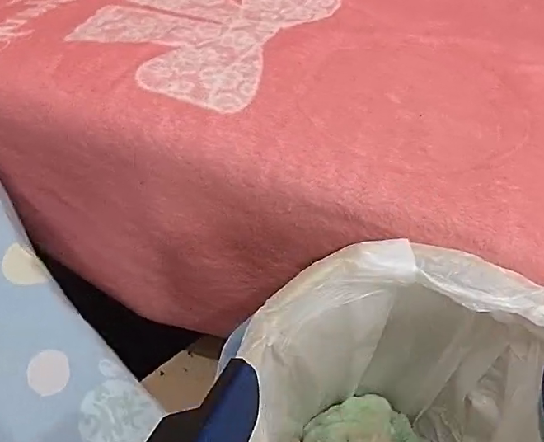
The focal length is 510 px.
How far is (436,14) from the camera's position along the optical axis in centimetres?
55.2

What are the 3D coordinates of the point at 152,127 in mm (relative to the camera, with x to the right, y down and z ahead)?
(-94, -70, 379)

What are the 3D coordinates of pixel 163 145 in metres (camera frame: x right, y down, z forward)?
(-0.084, -0.056, 0.378)

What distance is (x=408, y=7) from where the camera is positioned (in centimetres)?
55.7

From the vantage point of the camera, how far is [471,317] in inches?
13.68

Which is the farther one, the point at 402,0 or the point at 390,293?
the point at 402,0

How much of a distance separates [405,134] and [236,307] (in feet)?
0.691

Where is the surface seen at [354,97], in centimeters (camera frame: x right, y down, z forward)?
(6.8, -10.5, 41.9)

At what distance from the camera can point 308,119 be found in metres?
0.392

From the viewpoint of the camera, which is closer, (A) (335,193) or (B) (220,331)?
(A) (335,193)

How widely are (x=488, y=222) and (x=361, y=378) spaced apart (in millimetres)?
189

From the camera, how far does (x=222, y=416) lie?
106 mm

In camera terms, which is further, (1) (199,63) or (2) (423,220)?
(1) (199,63)

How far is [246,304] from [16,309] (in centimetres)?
20.8

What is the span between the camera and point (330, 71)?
1.450 ft

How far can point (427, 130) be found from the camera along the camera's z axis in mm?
399

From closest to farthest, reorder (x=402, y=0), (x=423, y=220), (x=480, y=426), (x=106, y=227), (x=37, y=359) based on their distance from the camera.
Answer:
1. (x=37, y=359)
2. (x=423, y=220)
3. (x=480, y=426)
4. (x=106, y=227)
5. (x=402, y=0)

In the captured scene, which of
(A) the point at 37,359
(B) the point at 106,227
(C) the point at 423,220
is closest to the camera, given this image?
(A) the point at 37,359

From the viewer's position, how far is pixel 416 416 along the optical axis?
44.4 centimetres

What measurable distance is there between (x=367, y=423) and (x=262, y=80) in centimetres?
31.6

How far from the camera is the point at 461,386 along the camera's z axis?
39.3 centimetres

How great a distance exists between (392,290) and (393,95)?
0.182m

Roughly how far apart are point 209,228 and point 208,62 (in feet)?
0.475
